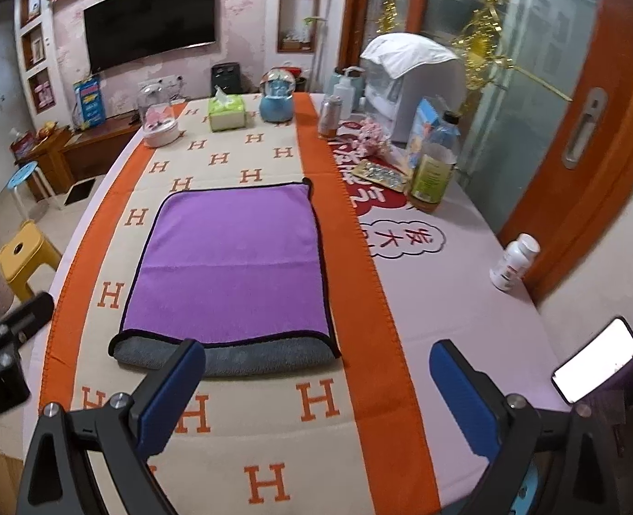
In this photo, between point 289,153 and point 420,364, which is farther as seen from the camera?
point 289,153

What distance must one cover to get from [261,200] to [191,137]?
0.366 metres

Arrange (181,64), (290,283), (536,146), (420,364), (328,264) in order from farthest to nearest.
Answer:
(181,64)
(536,146)
(328,264)
(290,283)
(420,364)

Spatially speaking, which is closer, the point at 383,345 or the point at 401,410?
the point at 401,410

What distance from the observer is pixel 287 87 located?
2.181 ft

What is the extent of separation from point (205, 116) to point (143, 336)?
0.726 meters

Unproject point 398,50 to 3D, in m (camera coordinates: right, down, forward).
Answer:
(0.197, -0.497, 0.517)

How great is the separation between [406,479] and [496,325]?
274 millimetres

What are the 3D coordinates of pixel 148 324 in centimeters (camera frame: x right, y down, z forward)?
(-22.8, 9.0, 32.3)

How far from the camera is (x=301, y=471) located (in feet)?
0.775

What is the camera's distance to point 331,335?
342 millimetres

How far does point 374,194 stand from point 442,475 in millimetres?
493

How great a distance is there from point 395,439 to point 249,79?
7.637ft

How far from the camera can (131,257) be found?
39.5cm

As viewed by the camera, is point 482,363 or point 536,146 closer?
point 482,363

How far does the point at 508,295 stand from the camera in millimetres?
410

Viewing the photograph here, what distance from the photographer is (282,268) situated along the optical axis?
15.87 inches

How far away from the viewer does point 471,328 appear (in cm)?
36.5

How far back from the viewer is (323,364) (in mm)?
321

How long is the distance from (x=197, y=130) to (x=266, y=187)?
0.367m

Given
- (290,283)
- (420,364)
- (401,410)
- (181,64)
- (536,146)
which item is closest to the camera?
(401,410)

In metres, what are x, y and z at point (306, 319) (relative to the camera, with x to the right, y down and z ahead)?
(-0.012, 0.079, 0.355)

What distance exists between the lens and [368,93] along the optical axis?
72.2 centimetres
